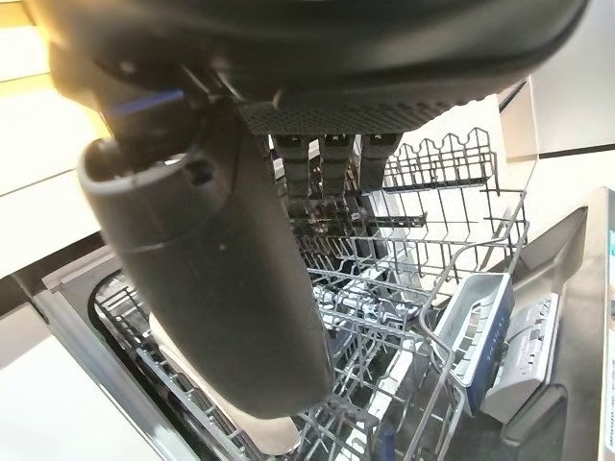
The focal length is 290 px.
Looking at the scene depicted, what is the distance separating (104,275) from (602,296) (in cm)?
45.3

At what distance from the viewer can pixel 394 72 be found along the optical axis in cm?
6.1

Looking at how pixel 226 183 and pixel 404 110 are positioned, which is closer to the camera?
pixel 226 183

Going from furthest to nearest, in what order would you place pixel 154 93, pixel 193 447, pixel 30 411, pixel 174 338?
1. pixel 193 447
2. pixel 30 411
3. pixel 174 338
4. pixel 154 93

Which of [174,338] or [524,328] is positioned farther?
[524,328]

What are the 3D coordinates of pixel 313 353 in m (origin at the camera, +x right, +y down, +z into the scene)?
(0.003, 0.032, 0.081)

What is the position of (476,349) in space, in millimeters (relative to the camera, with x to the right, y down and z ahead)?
(154, 99, 261)

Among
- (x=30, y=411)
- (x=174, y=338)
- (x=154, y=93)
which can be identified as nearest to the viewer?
(x=154, y=93)

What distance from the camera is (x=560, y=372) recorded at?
0.693 feet

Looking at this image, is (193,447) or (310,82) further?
(193,447)

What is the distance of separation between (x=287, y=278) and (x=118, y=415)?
0.33 meters

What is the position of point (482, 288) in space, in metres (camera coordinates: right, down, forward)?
(0.201, 0.056, 0.326)

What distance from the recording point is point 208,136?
50 mm

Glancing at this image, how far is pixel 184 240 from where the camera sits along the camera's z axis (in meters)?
0.05

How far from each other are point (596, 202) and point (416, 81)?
16.24 inches

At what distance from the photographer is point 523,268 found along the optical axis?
425mm

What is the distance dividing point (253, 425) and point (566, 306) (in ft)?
0.93

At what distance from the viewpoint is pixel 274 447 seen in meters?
0.21

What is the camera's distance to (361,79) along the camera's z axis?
63 millimetres

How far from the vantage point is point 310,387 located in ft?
0.29

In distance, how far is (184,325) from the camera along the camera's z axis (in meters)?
0.07

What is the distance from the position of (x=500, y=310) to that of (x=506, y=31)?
30.5 centimetres
